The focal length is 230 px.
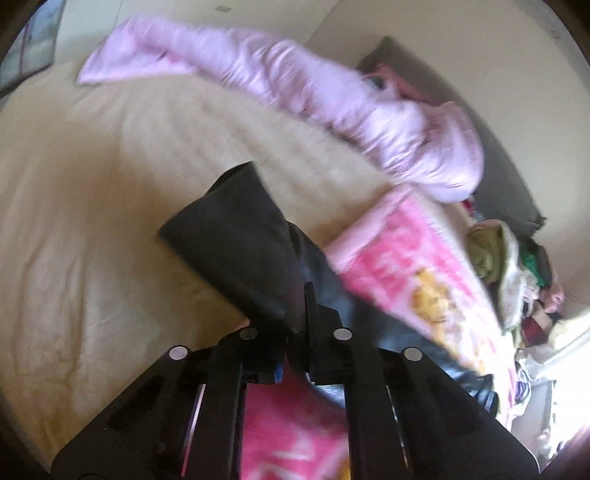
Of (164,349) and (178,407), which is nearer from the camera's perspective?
(178,407)

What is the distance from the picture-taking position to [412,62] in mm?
1279

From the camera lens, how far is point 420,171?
601 millimetres

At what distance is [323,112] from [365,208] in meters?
0.258

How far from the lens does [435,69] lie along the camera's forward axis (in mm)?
1277

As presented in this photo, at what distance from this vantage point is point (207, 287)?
19.5 centimetres

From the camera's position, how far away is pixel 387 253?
0.342 m

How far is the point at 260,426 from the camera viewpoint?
0.129 m

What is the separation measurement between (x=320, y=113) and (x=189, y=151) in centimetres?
35.2

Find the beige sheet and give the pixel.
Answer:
(92, 206)

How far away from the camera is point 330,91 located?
0.443 meters

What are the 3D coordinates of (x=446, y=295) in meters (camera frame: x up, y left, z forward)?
(-0.128, -0.326, 0.397)

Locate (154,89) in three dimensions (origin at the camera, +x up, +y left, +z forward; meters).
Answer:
(0.279, 0.270, 0.309)

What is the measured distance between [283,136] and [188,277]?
13.60 inches

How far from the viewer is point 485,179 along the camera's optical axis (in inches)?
50.77

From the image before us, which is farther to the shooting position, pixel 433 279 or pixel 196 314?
pixel 433 279

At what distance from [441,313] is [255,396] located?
0.370 m

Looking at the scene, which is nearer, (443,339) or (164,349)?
(164,349)
